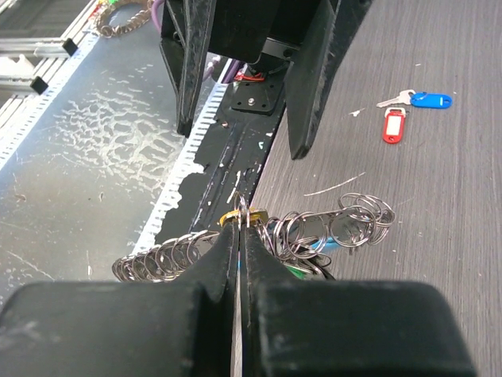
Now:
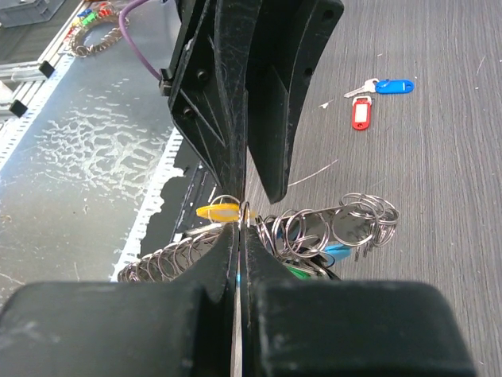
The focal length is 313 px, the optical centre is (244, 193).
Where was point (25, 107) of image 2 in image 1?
[46, 85]
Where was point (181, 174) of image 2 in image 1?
[201, 171]
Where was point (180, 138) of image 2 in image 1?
[202, 133]
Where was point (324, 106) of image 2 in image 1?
[355, 114]
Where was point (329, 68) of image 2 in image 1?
[363, 74]
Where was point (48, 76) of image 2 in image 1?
[70, 54]
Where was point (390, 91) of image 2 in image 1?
[426, 105]
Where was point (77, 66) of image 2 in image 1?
[101, 46]
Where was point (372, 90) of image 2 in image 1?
[407, 102]
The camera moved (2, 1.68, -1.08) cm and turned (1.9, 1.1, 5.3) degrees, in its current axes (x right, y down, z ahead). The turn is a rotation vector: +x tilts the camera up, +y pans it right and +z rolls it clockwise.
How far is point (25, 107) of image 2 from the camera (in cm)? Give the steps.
In image 1: (46, 85)
Lens distortion: small
Without the rotation = (46, 85) rotated by (-1.9, -1.1, -5.3) degrees = (31, 114)
Disparity in y = 114 − 107 = 7 px, too small to triangulate
Depth ≈ 64.4 cm
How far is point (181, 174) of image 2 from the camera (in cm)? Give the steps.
In image 1: (201, 171)
Lens distortion: small
Without the rotation = (201, 171) rotated by (-1.9, -1.1, -5.3) degrees = (194, 186)
Disparity in x = 194 − 181 = 13 px
Pixels from centre = 194 − 244 = -50 px
Depth = (focal length × move right − pixels from centre × move ahead) / disparity = (313 × 2 − (-50) × (-1.08)) / 13 = (626 − 54) / 13 = 572 / 13 = 44.0 cm
